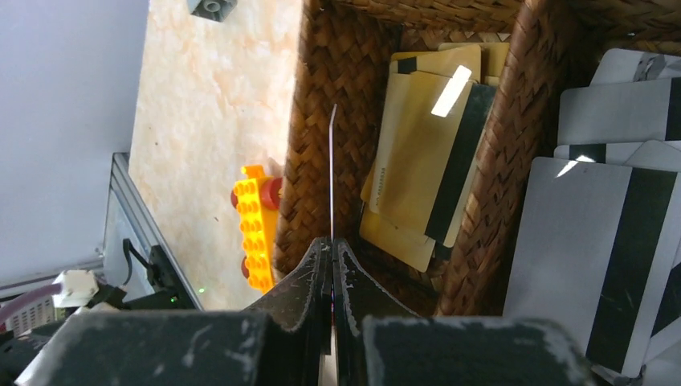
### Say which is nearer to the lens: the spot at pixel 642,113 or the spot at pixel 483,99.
The spot at pixel 642,113

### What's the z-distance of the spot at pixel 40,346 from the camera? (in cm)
27.9cm

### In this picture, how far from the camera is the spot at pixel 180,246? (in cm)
46.9cm

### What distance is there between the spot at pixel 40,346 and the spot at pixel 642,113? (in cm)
41.8cm

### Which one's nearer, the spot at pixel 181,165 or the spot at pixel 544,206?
The spot at pixel 544,206

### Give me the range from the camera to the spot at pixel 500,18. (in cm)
14.9cm

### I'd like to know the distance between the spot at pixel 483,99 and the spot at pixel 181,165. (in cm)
38.1cm

